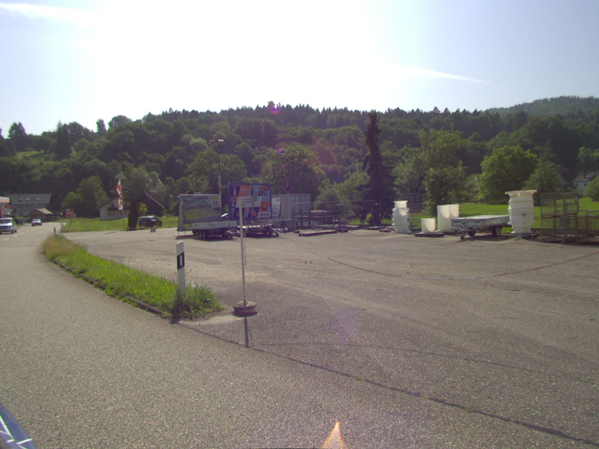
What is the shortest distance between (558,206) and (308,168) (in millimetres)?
50058

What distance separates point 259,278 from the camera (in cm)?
958

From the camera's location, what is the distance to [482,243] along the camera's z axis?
1537cm

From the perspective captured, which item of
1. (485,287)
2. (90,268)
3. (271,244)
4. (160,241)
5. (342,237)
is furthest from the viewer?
(160,241)

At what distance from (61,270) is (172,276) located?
493 cm

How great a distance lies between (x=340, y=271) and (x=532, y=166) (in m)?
85.1

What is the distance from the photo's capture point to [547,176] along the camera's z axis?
2643 inches

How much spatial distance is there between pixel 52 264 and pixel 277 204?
2134cm

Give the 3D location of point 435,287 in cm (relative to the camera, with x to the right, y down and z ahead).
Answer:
(271, 123, 755)

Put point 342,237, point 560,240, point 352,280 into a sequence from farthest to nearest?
point 342,237 → point 560,240 → point 352,280

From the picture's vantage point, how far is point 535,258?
10887 mm

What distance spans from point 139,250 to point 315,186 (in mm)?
47441

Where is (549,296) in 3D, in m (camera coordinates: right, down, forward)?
(4.26, 1.20, 6.48)

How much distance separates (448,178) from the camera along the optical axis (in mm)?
35181

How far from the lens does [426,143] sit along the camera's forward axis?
132 feet

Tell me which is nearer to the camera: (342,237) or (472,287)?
(472,287)

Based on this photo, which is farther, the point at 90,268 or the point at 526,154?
the point at 526,154

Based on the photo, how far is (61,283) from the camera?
381 inches

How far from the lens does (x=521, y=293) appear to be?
672 centimetres

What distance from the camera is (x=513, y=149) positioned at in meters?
80.4

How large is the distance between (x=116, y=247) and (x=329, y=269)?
15664mm

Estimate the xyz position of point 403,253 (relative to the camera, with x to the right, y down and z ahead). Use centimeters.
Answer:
(365, 99, 1328)
